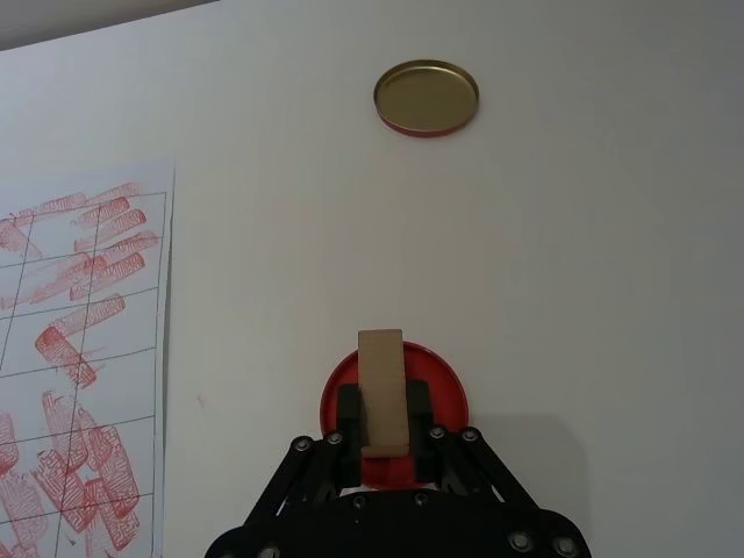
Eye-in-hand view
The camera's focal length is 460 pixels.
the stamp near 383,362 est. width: 0.016 meters.
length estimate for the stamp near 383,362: 0.046 meters.
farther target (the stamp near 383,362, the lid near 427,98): The lid.
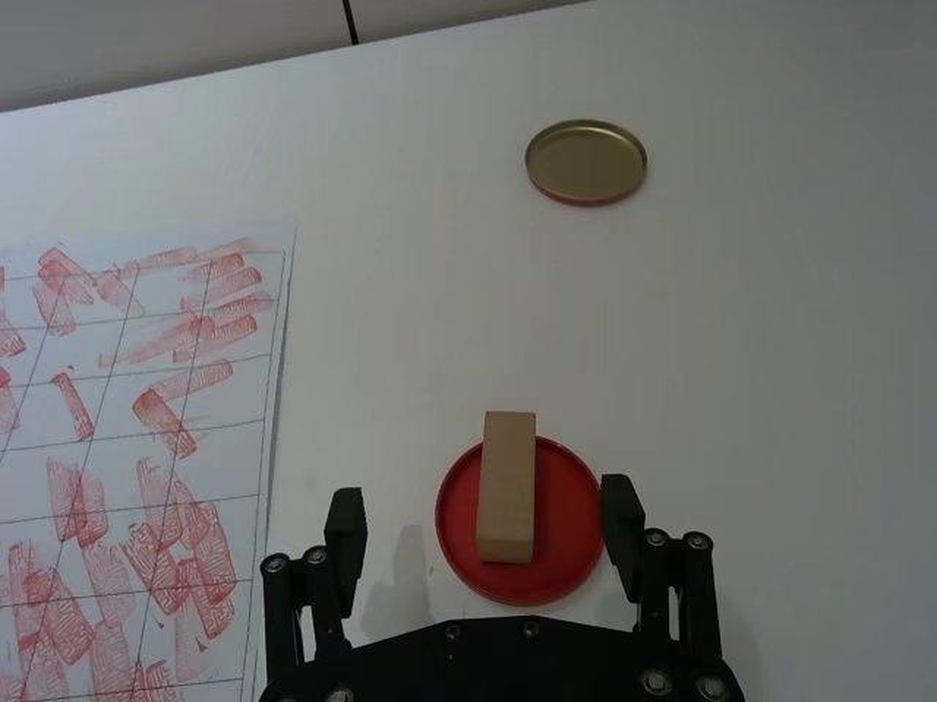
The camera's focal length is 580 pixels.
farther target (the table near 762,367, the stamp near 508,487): The table.
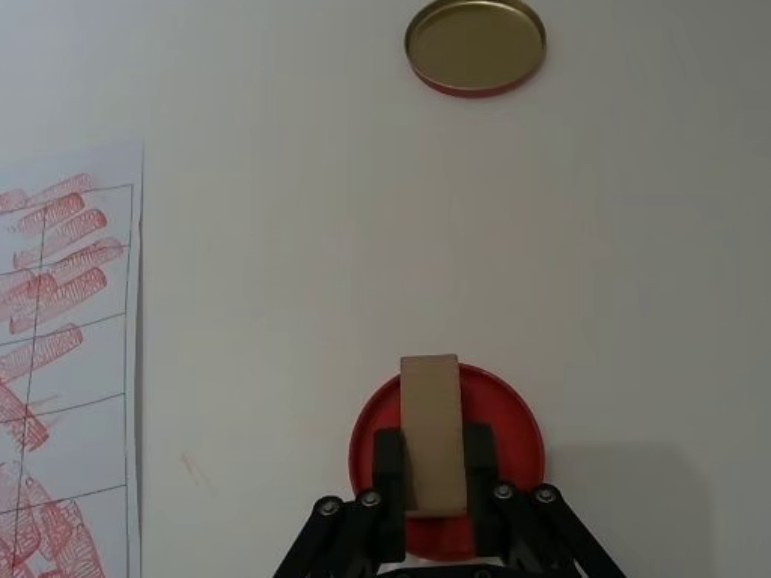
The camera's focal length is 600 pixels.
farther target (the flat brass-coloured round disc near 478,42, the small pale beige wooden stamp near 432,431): The flat brass-coloured round disc.
